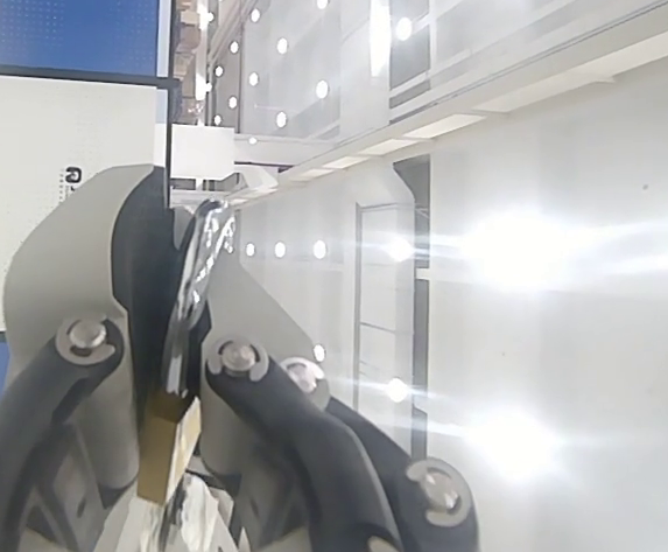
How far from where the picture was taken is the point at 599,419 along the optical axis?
4.256 meters

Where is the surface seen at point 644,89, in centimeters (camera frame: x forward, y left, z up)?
(389.0, -191.0, 117.0)

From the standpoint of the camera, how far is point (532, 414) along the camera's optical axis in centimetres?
470.6

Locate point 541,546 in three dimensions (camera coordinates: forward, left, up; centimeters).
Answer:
(465.6, -146.7, -195.4)

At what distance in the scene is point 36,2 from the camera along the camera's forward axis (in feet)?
8.470

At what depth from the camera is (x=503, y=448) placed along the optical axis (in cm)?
495.1

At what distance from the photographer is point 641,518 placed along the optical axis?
4.042m

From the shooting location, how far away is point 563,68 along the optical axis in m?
3.961

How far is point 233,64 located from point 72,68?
4896 millimetres

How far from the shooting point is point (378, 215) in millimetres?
6124

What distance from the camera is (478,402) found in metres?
5.138

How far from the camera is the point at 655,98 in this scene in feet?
12.574

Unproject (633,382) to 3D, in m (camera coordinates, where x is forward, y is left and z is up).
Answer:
(4.049, -1.824, -0.647)
